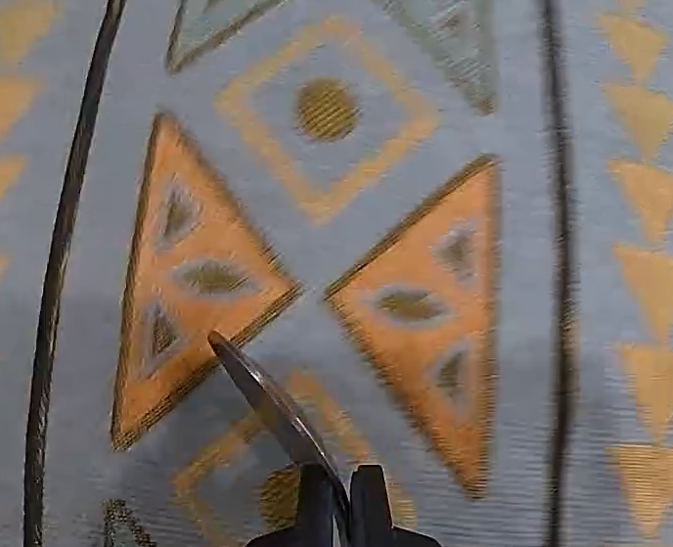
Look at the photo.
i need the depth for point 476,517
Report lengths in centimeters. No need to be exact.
About 14 cm from the camera.
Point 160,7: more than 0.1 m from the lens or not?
Yes.
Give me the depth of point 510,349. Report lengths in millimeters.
Looks like 156 mm.
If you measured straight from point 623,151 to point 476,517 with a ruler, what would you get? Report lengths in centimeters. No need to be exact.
Straight line: 12 cm.
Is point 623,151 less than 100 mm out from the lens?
No.
